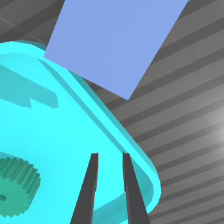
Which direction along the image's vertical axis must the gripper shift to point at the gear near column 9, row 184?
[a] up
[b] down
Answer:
b
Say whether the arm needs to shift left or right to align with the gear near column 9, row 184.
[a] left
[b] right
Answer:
a
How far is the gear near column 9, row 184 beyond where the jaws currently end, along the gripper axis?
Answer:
1.1 cm
